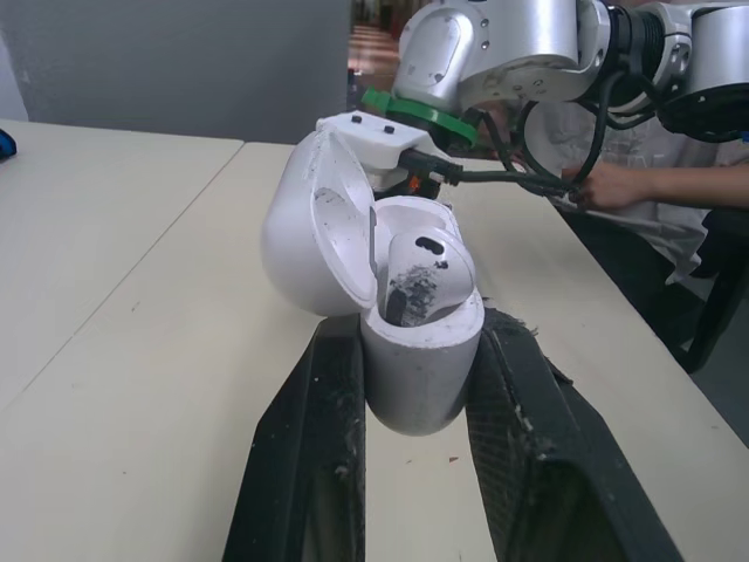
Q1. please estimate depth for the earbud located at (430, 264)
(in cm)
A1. It's roughly 7.3 cm from the lens.

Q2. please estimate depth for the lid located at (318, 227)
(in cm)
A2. It's roughly 7.4 cm from the lens.

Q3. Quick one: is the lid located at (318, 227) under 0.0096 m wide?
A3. No.

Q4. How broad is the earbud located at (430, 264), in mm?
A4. Around 14 mm across.

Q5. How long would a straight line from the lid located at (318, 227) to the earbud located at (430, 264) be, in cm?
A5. It comes to 1.9 cm.

